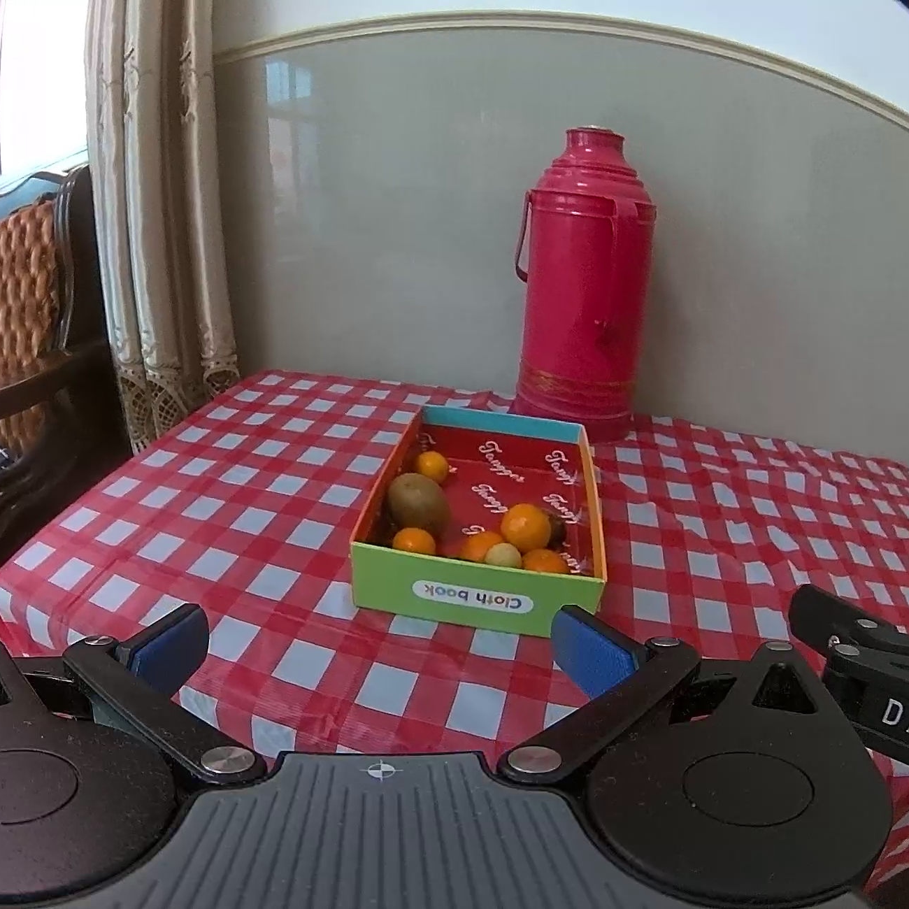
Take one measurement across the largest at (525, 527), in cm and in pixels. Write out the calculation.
Actual size ≈ 4.0 cm
Opposite edges: (505, 512), (548, 543)
Size in pixels = √((548 − 505)² + (543 − 512)²) = 53 px
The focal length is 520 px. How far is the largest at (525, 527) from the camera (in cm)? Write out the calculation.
Depth = focal length × actual size ÷ size in pixels = 520 × 4.0 ÷ 53 = 39.2 cm
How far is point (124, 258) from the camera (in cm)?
66.2
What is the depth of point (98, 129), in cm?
58.5
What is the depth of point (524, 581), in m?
0.310
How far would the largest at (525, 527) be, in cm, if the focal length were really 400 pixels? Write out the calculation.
Depth = focal length × actual size ÷ size in pixels = 400 × 4.0 ÷ 53 = 30.2 cm
